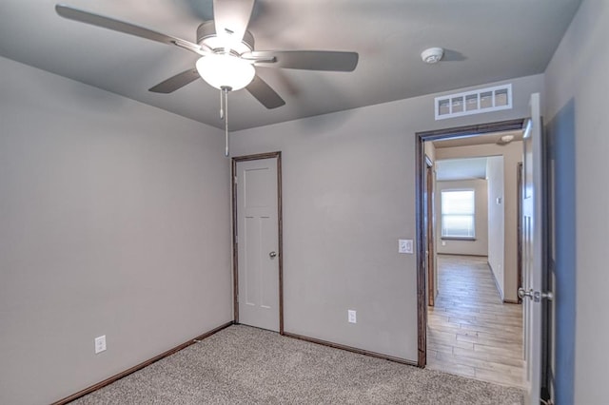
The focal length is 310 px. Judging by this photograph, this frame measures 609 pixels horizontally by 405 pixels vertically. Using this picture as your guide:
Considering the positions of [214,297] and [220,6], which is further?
[214,297]

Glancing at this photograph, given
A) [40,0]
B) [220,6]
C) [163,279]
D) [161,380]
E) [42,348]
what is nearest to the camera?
[220,6]

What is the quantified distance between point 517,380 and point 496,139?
3.04 m

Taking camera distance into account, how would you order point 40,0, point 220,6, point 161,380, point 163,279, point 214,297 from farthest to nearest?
point 214,297
point 163,279
point 161,380
point 40,0
point 220,6

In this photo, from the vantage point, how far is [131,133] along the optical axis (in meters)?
2.74

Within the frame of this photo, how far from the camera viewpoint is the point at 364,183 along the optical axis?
9.74ft

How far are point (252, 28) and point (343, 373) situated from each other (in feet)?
8.66

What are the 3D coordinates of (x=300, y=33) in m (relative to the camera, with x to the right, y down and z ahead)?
(-0.02, -0.93, 1.70)

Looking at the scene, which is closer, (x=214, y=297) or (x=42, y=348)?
(x=42, y=348)

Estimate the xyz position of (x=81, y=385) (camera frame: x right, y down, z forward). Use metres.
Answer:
(-1.69, 1.39, 2.33)

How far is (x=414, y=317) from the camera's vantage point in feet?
9.00

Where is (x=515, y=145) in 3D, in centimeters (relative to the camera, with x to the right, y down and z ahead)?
(308, -83, 450)

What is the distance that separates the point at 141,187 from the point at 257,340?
195 cm

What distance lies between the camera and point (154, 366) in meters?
2.76

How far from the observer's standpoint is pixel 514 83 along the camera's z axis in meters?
2.37

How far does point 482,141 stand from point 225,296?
4.09m

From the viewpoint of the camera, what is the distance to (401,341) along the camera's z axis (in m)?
2.79

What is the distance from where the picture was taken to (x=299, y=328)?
3.34 m

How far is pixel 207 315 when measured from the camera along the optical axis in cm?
345

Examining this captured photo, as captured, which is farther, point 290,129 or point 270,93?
point 290,129

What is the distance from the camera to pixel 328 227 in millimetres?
3168

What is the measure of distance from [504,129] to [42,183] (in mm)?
3480

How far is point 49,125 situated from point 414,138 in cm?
286
